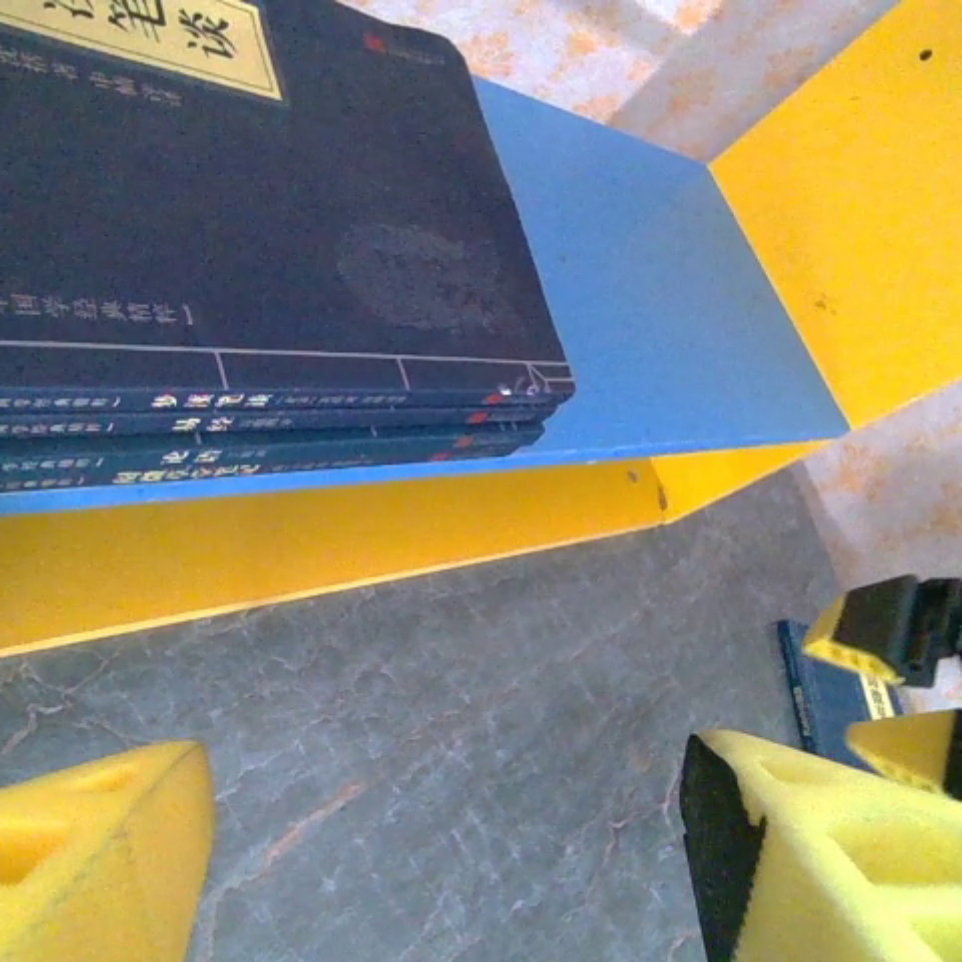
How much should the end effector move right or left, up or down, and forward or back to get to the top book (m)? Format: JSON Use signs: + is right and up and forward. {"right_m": -0.067, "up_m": 0.053, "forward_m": 0.103}
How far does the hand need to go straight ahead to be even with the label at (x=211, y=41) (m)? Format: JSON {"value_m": 0.157}
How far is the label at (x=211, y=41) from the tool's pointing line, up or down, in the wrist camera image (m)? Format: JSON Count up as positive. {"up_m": 0.086}
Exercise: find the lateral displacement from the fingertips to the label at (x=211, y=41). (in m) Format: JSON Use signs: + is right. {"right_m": -0.061}
